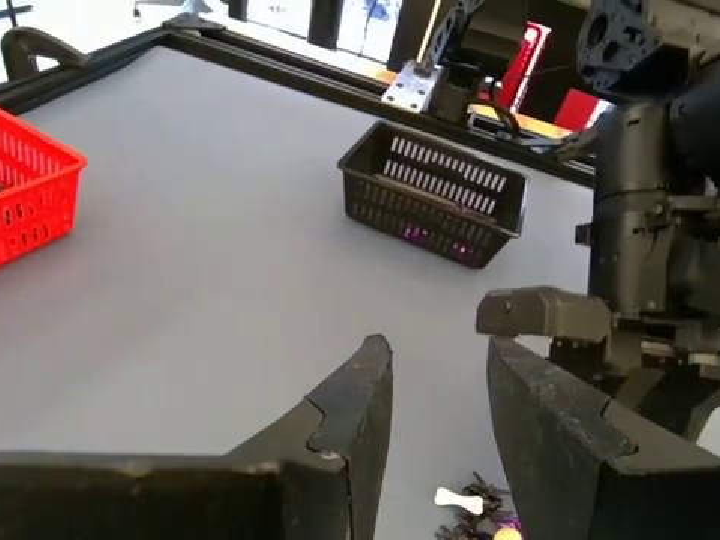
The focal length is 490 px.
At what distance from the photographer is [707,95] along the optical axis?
20.6 cm

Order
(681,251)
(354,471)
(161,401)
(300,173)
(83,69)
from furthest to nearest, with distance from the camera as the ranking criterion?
(83,69)
(300,173)
(161,401)
(681,251)
(354,471)

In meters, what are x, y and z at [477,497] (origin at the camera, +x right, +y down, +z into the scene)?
(0.063, 0.122, 0.255)

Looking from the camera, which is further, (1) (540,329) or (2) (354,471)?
(1) (540,329)

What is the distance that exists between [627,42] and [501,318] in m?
0.161

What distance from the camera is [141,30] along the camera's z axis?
590 millimetres

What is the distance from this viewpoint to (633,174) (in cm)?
24.3

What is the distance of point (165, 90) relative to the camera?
52.2cm

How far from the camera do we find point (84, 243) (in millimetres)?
340

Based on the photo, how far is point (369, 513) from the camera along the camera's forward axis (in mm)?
76

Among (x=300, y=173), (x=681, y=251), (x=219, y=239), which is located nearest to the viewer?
(x=681, y=251)

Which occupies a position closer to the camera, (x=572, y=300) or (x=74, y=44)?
(x=572, y=300)

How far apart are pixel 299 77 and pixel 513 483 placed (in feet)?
1.942

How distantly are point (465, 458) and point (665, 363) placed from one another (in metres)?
0.121

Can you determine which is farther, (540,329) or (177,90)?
(177,90)

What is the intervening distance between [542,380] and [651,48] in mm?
226

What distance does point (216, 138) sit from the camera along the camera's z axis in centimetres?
47.5

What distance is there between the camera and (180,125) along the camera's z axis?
1.572 ft

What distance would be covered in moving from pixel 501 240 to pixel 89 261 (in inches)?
11.62

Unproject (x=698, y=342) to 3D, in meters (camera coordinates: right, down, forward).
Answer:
(0.168, 0.036, 0.232)

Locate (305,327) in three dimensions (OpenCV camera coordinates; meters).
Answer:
(-0.036, 0.038, 0.324)

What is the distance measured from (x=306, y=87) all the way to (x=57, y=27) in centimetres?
257.0

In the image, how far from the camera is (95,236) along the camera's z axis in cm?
34.7
